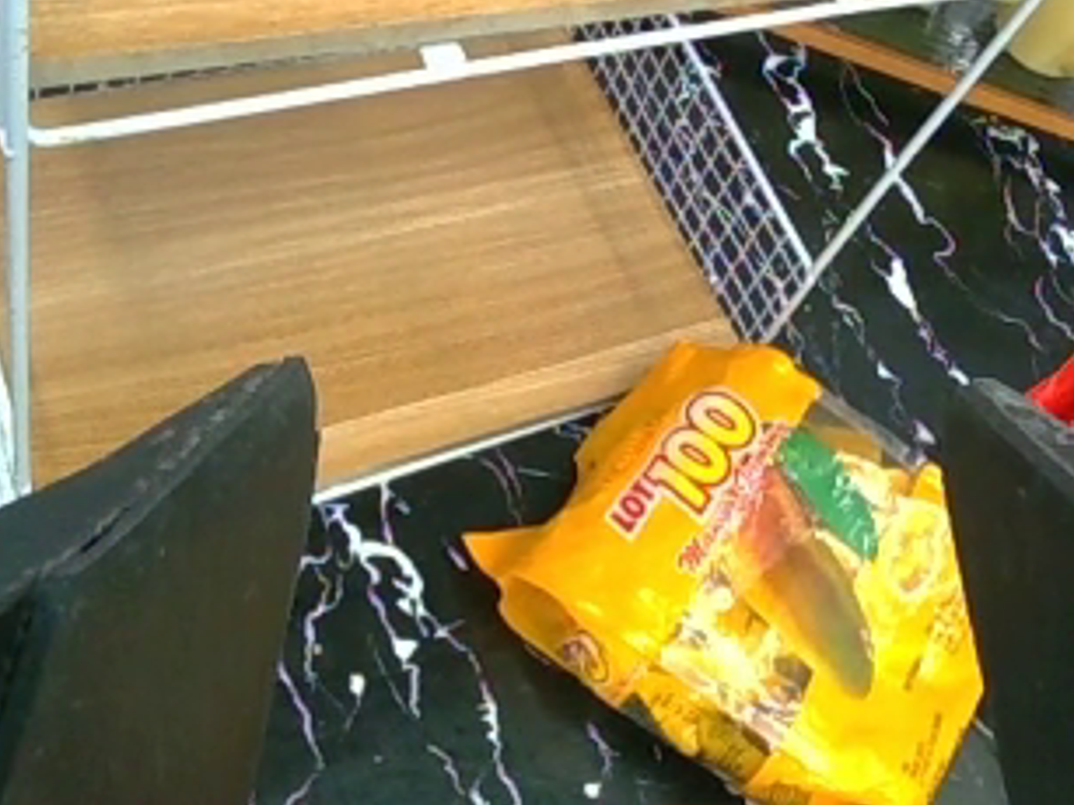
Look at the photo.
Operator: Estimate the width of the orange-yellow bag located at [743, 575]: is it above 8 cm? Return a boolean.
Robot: true
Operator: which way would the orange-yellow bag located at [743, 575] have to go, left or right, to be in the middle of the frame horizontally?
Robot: left
